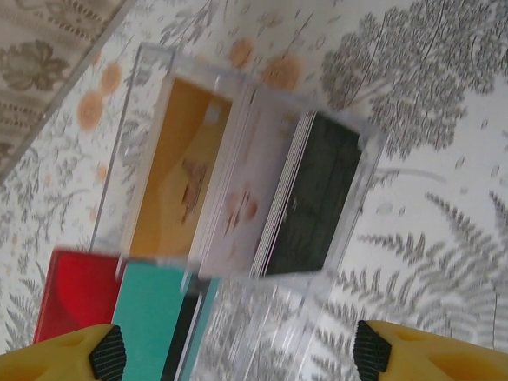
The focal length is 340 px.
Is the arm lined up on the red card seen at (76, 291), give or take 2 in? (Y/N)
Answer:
N.
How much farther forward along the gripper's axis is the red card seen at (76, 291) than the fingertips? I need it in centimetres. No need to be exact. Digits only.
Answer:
7
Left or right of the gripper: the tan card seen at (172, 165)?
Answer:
left
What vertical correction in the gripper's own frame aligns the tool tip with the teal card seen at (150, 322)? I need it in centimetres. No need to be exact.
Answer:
down 6
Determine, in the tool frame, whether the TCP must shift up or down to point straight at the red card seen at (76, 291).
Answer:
down
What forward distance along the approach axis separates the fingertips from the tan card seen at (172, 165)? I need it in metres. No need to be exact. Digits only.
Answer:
0.08
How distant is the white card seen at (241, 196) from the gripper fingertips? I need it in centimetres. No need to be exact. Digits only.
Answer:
8
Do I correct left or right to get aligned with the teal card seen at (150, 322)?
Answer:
left
